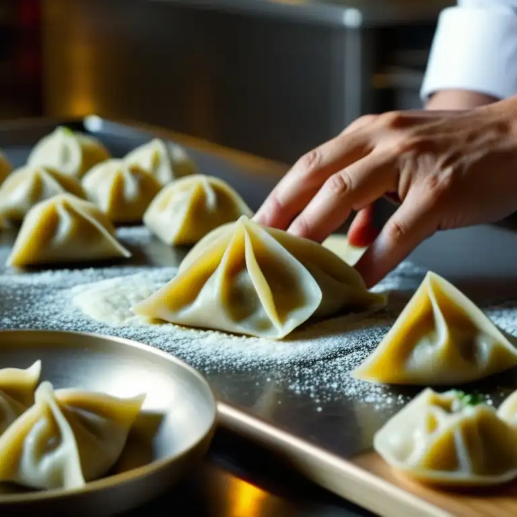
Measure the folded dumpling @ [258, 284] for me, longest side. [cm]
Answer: 13.3
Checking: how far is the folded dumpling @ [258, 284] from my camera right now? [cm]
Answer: 79.6
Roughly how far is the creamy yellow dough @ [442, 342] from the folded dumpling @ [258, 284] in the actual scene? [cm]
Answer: 12.0
